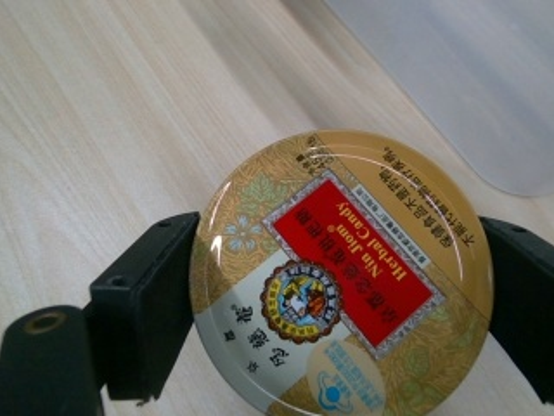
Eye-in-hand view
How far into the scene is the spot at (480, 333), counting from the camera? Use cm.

7.6 centimeters.

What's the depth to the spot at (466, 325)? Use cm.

7.7 centimeters.

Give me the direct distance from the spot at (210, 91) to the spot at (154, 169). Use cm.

4.6 centimeters.

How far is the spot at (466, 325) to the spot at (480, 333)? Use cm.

0.3 centimeters.

